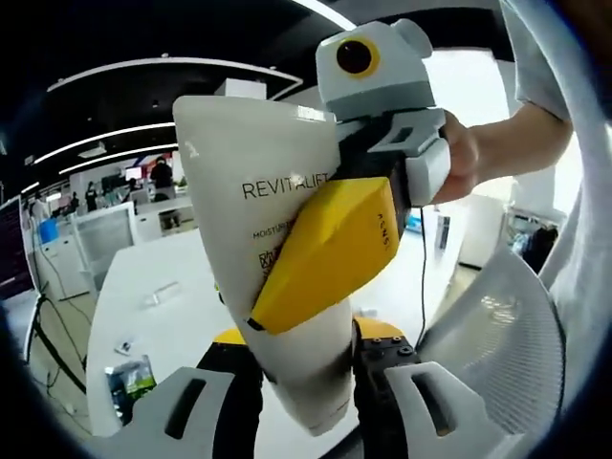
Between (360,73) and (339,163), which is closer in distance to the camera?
(339,163)

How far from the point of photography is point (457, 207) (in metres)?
1.49

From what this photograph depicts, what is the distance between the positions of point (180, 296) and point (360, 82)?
0.57 metres

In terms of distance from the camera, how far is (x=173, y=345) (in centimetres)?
27.8

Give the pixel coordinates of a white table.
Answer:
(144, 316)

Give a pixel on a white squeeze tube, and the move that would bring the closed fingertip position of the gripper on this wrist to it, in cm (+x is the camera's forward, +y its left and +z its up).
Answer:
[251,176], offset (-8.0, 1.1, 6.3)

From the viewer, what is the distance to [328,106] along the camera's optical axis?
0.12m

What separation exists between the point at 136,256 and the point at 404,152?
3.334 feet

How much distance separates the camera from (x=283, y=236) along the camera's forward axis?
0.165 ft

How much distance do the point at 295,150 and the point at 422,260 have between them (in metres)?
0.68

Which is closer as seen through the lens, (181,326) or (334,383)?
(334,383)

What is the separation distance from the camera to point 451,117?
92 millimetres

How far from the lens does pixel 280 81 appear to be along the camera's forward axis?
2.91 meters

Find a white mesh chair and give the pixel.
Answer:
(497, 335)

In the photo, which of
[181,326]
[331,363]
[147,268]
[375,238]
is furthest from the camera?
[147,268]

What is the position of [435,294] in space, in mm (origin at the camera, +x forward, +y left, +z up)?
(418, -313, -162)

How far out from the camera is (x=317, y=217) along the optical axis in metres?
0.05

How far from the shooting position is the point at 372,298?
1.432 feet

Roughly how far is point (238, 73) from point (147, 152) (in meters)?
3.58

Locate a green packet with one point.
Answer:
(129, 383)

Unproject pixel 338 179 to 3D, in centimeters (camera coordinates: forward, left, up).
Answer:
(5.8, -0.8, 1.4)
